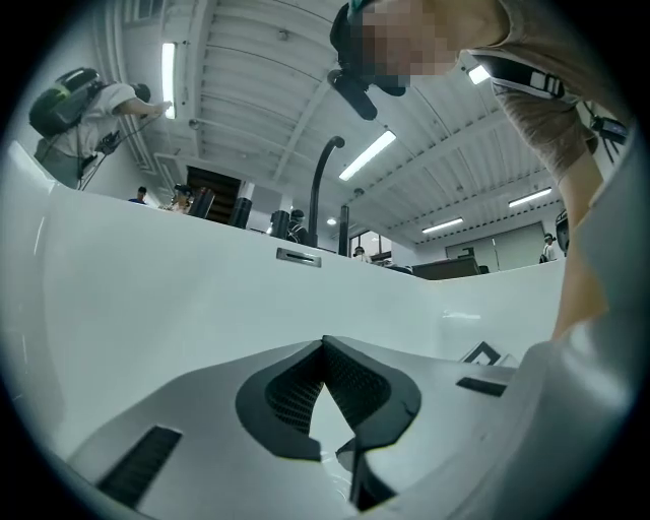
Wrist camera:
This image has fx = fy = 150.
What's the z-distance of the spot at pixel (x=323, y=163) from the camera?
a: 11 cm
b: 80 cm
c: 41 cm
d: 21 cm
c: 41 cm
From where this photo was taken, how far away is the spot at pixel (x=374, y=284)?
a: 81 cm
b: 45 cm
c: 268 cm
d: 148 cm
b: 45 cm
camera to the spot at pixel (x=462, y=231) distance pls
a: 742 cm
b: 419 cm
b: 419 cm
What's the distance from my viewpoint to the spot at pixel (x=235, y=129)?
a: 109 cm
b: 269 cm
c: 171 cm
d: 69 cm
c: 171 cm
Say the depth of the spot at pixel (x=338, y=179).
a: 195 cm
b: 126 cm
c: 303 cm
c: 303 cm
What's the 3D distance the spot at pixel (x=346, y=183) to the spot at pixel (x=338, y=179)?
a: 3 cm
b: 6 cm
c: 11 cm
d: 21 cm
d: 21 cm
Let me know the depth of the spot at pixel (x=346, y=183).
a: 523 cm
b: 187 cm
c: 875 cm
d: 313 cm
d: 313 cm
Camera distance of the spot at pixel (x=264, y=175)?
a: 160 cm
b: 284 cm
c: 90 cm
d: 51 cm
b: 284 cm
